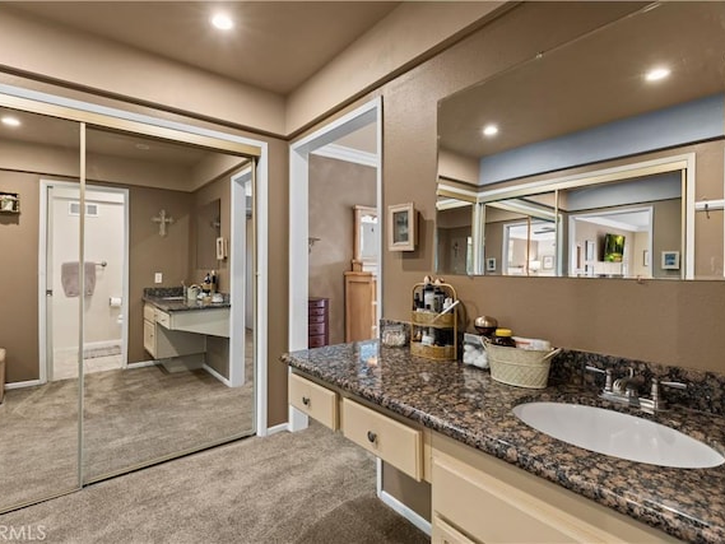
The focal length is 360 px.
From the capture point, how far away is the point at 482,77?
1626 millimetres

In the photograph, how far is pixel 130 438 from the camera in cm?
250

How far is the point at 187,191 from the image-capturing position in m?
2.72

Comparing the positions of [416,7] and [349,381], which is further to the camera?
[416,7]

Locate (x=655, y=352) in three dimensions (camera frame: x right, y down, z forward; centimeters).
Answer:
(93, 26, 117)

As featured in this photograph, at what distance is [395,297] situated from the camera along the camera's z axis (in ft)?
6.77

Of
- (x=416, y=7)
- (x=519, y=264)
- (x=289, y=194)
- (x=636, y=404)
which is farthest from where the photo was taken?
(x=289, y=194)

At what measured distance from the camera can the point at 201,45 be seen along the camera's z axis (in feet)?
7.20

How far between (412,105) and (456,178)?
1.70 ft

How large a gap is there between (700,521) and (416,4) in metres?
2.16

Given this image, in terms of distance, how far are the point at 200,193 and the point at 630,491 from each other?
292 cm

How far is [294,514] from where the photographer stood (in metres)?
1.91

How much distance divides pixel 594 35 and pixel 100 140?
2.67 m

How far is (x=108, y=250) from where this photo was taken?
2.45m

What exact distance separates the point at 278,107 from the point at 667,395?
2911 millimetres

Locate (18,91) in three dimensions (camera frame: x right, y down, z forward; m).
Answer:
(-1.86, -0.98, 1.89)

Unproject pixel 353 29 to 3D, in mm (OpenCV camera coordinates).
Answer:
(-55, -1419, 2105)

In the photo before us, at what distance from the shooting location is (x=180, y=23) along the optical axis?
6.58ft

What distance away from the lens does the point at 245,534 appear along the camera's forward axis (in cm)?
175

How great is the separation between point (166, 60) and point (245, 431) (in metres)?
2.71

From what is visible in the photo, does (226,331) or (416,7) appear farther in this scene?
(226,331)

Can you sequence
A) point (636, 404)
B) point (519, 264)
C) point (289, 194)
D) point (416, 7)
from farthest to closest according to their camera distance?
point (289, 194)
point (416, 7)
point (519, 264)
point (636, 404)

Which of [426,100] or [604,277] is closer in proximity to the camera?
[604,277]
